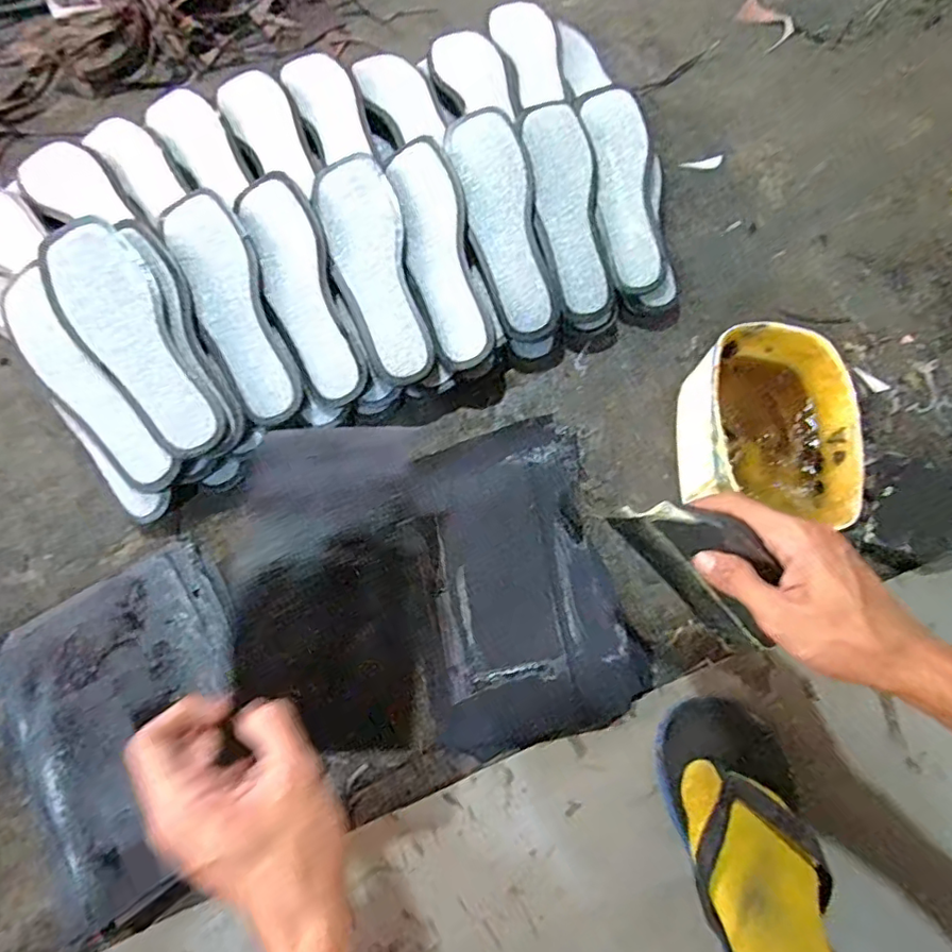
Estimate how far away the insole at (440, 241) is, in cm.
60.3
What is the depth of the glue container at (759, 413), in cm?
57.0
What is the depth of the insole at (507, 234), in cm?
61.8
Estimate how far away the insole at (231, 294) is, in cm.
58.3
